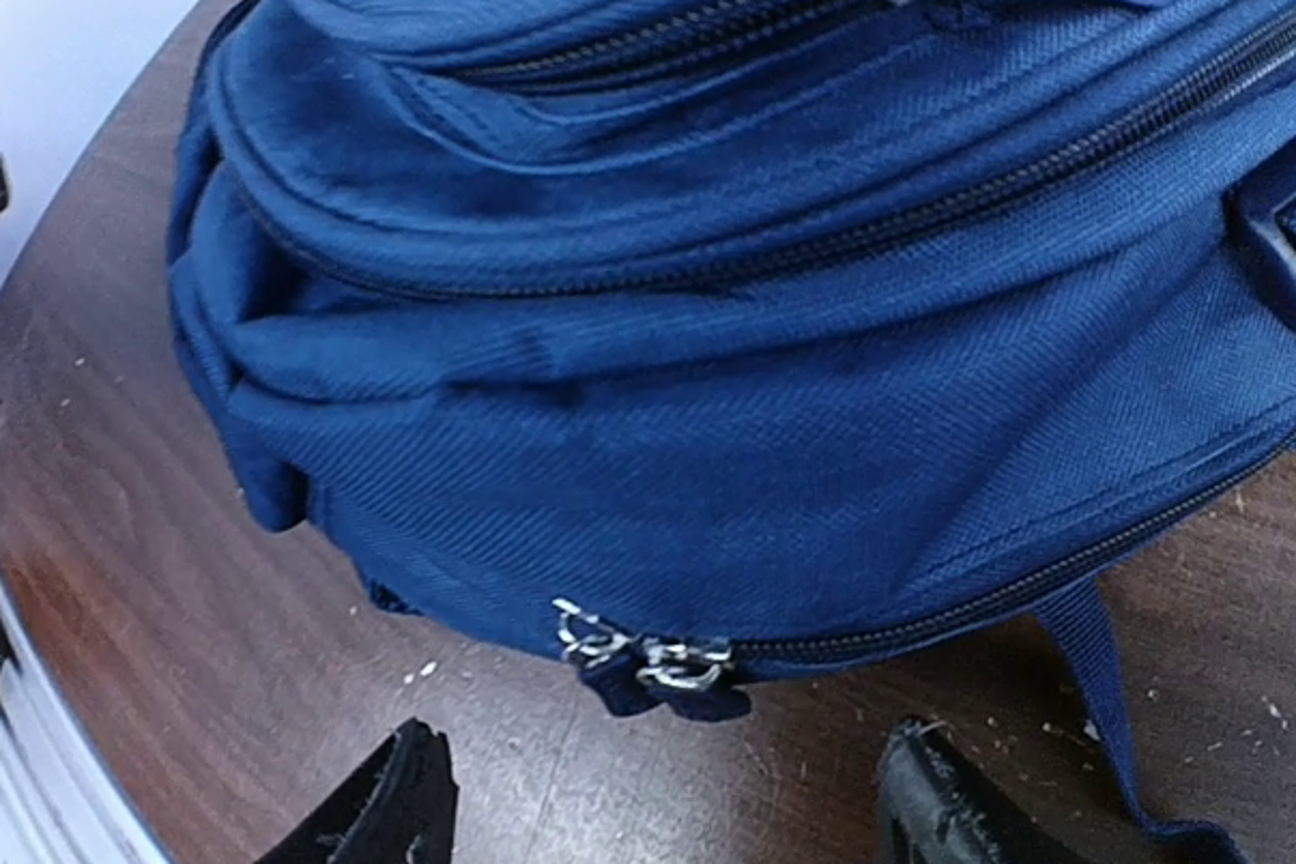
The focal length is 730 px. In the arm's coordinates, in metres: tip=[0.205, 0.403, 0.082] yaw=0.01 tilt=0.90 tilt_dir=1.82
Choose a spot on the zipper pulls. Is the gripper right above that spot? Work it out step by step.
Zipper pulls: pixel (650, 660)
Spot straight below the gripper: (752, 734)
Error right in the picture ≈ -0.002 m
Error up in the picture ≈ 0.015 m
Picture right, in the arm's axes = (cos(yaw), sin(yaw)) = (cos(0.01), sin(0.01)) = (1.000, 0.010)
Picture up, in the arm's axes = (-sin(yaw), cos(yaw)) = (-0.010, 1.000)
Move = error right × picture right + error up × picture up = -0.002 × (1.000, 0.010) + 0.015 × (-0.010, 1.000) = (-0.002, 0.015) m
Target = tip + move = (0.205, 0.403) + (-0.002, 0.015) = (0.203, 0.418) m
Length of the move = √((-0.002)² + 0.015²) = 0.015 m
Lined up (within 0.02 m)? 0.015 < 0.02, so yes
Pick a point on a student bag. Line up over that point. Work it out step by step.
Student bag: pixel (703, 398)
Spot straight below the gripper: (752, 734)
Error right in the picture ≈ 0.015 m, ignoring height (the point only appears left of the landing spot because of the viewpoint)
Error up in the picture ≈ 0.042 m
Picture right, in the arm's axes = (cos(yaw), sin(yaw)) = (cos(0.01), sin(0.01)) = (1.000, 0.010)
Picture up, in the arm's axes = (-sin(yaw), cos(yaw)) = (-0.010, 1.000)
Move = error right × picture right + error up × picture up = 0.015 × (1.000, 0.010) + 0.042 × (-0.010, 1.000) = (0.015, 0.042) m
Target = tip + move = (0.205, 0.403) + (0.015, 0.042) = (0.220, 0.445) m
Length of the move = √(0.015² + 0.042²) = 0.045 m
Lined up before moving (within 0.02 m)? 0.045 ≥ 0.02, so no
